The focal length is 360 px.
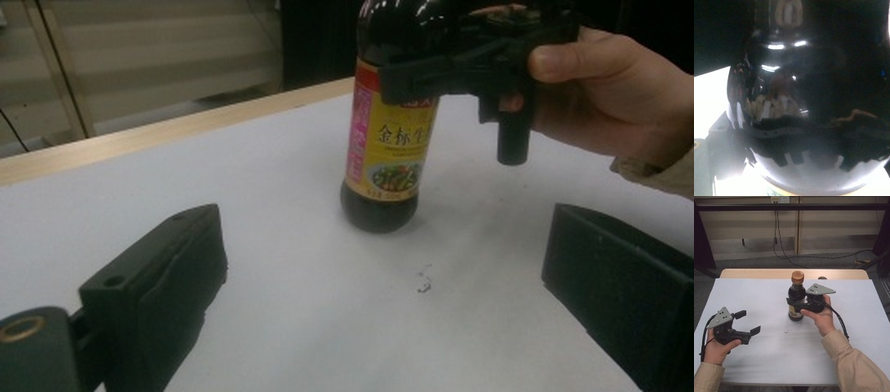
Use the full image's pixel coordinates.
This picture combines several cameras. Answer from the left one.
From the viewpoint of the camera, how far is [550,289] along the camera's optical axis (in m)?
0.093

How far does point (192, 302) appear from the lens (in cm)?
7.6

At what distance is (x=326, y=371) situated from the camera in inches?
7.73

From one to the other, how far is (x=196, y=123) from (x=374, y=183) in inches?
12.48

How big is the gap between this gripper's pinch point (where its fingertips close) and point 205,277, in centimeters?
5.4

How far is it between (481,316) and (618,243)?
18.2cm

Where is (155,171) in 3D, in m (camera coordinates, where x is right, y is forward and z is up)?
(-0.183, 0.340, 0.025)

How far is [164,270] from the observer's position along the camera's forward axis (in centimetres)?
6.7

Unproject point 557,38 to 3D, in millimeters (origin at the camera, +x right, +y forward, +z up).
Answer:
(126, 211, 95)

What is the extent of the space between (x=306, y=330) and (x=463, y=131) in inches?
14.60

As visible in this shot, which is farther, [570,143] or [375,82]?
[570,143]

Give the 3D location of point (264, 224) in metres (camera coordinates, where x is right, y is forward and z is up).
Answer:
(-0.068, 0.293, -0.023)

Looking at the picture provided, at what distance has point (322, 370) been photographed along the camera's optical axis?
19.7 cm

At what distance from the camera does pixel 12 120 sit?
3.726 ft

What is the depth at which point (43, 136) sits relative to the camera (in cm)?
121.7

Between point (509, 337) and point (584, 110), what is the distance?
16.5cm

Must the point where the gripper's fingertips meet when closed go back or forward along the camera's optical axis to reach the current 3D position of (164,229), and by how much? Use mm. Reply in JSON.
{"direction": "back", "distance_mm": 36}

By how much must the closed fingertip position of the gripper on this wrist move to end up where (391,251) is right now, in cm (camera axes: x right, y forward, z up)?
(2.6, 16.5, -3.7)

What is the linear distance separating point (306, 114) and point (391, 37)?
285mm

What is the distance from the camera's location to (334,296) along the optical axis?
0.239 m

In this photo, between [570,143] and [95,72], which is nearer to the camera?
[570,143]

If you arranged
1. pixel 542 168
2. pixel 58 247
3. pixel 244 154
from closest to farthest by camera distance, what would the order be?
pixel 58 247 < pixel 244 154 < pixel 542 168

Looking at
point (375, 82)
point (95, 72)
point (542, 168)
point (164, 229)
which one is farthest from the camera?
point (95, 72)

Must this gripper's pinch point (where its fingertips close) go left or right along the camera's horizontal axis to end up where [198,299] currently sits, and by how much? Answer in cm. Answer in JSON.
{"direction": "left", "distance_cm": 4.3}

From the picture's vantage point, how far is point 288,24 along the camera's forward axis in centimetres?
151.0

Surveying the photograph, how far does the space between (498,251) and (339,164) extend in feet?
0.592
